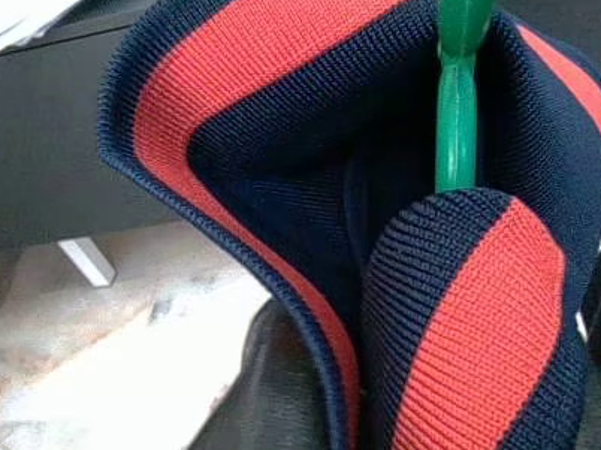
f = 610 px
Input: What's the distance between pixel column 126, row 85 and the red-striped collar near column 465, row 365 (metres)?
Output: 0.050 meters
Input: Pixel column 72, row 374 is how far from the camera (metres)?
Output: 1.057 meters
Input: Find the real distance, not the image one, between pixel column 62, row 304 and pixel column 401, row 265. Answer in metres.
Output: 1.229 meters
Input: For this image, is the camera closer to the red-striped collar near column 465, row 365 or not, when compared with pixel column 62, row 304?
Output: Yes
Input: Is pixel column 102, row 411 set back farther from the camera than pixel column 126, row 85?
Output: Yes
